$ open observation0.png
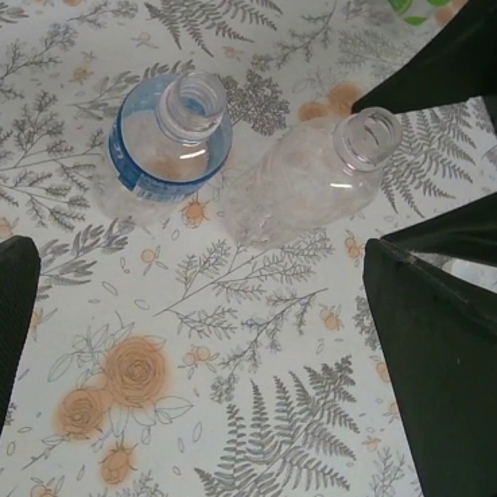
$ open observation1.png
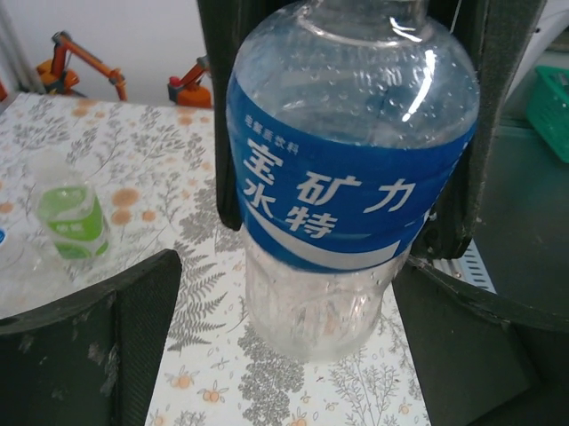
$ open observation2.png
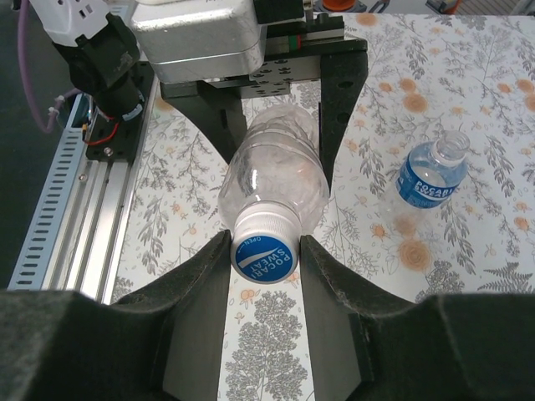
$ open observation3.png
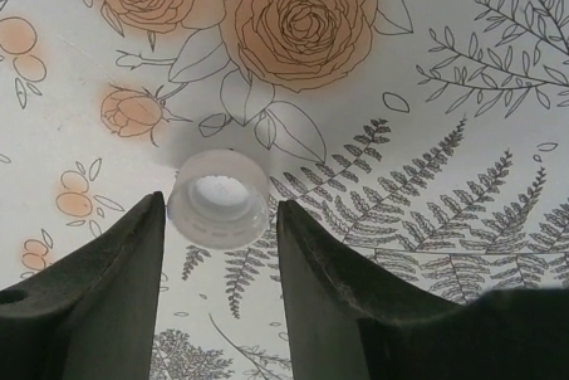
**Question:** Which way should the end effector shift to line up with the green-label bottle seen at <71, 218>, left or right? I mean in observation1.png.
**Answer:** Left, I think.

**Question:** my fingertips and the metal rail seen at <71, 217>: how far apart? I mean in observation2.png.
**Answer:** It's 15.6 in.

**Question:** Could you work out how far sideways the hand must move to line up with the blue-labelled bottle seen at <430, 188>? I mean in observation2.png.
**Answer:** 6.6 in to the right.

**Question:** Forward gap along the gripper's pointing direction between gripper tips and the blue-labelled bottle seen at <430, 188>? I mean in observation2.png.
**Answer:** About 5.8 in.

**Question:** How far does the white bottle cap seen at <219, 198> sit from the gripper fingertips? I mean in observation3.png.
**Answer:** Around 0.1 in to the white bottle cap seen at <219, 198>.

